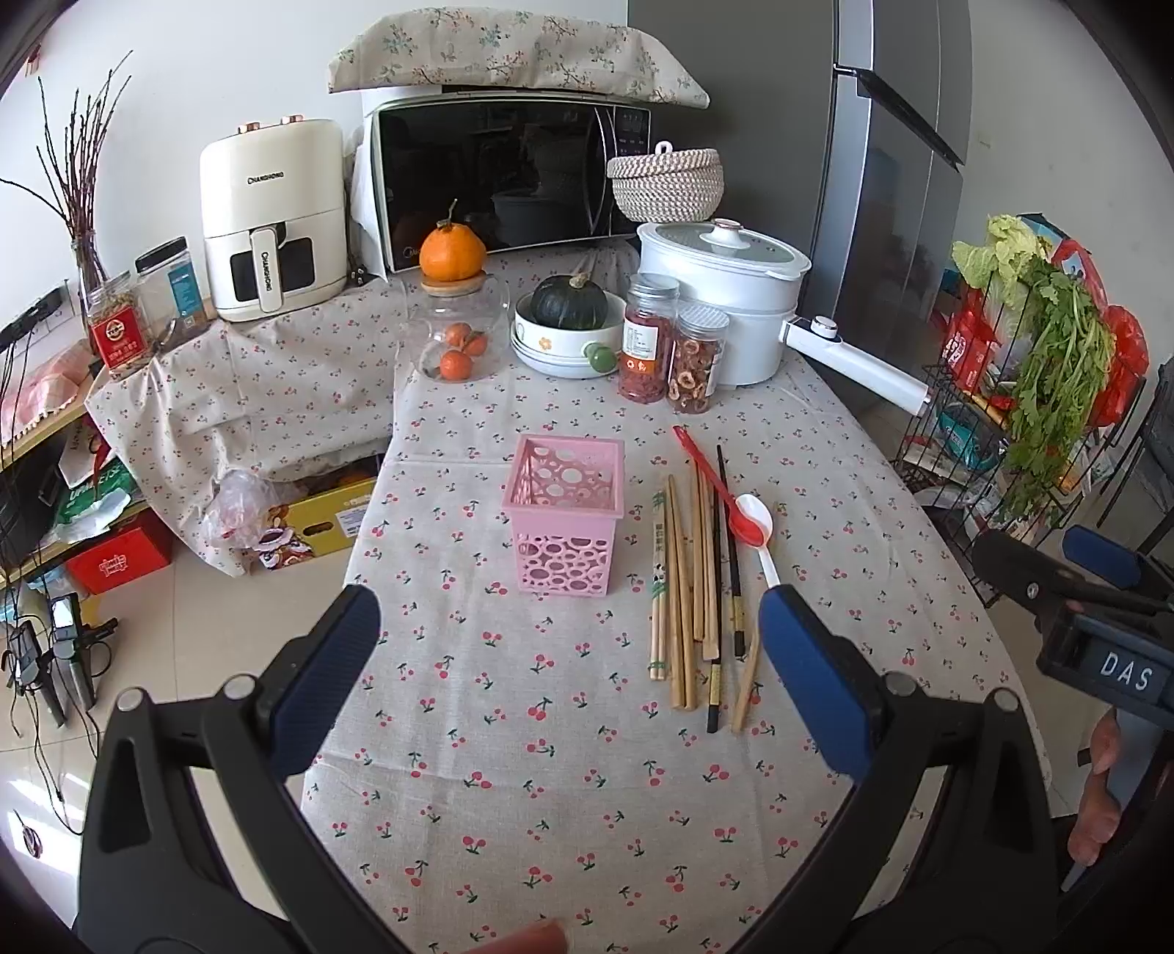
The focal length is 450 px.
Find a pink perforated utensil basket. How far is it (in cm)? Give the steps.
Pixel: (564, 492)
Endpoints: (558, 593), (567, 438)
Span in pixels = √((567 − 558)² + (593 − 438)²) = 155 px
True span ≈ 11.7 cm
Depth = focal length × true span / span in pixels = 450 × 11.7 / 155 = 34.0 cm
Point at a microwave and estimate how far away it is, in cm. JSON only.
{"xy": [519, 160], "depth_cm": 55.2}
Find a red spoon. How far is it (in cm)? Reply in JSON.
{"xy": [748, 531], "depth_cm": 37.0}
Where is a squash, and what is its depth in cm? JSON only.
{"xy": [450, 253], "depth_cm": 47.1}
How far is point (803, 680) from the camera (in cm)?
7.9
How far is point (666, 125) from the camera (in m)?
0.749
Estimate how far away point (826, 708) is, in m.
0.069
